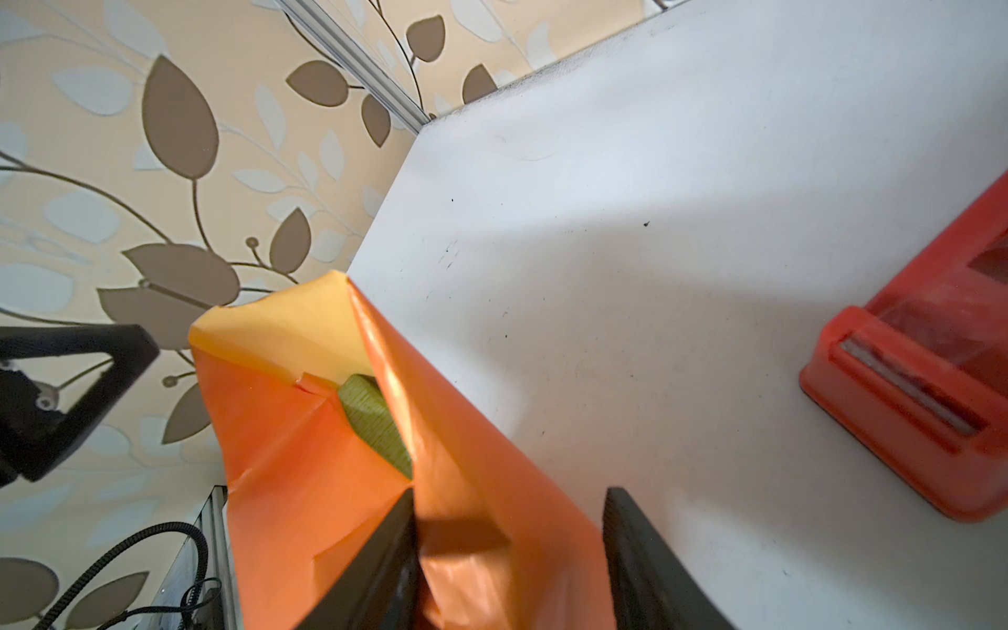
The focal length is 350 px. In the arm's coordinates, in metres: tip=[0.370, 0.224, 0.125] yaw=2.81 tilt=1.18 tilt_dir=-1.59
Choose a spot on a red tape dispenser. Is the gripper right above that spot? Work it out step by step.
Red tape dispenser: pixel (904, 373)
Going straight down, the gripper lands at: (511, 507)
Error right in the picture ≈ 0.097 m
Error up in the picture ≈ 0.027 m
Picture right, in the arm's axes = (cos(yaw), sin(yaw)) = (cos(2.81), sin(2.81)) = (-0.946, 0.326)
Picture up, in the arm's axes = (-sin(yaw), cos(yaw)) = (-0.326, -0.946)
Move = error right × picture right + error up × picture up = 0.097 × (-0.946, 0.326) + 0.027 × (-0.326, -0.946) = (-0.101, 0.006) m
Target = tip + move = (0.370, 0.224) + (-0.101, 0.006) = (0.269, 0.230) m
Distance to move = √((-0.101)² + 0.006²) = 0.101 m
Lined up (within 0.02 m)? 0.101 ≥ 0.02, so no
